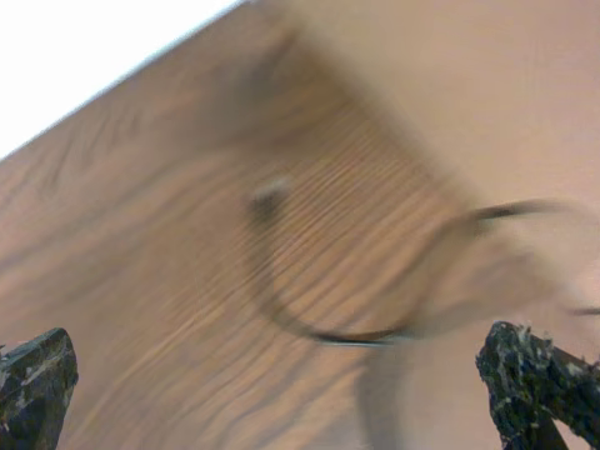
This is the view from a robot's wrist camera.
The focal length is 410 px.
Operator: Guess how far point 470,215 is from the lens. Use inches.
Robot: 13.5 in
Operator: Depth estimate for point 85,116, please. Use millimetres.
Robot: 361 mm
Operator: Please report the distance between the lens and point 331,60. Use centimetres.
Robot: 38.3 cm
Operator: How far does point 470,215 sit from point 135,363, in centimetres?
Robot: 29.2 cm
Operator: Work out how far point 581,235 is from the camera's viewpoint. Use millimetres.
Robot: 285 mm
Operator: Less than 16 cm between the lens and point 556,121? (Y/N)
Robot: N
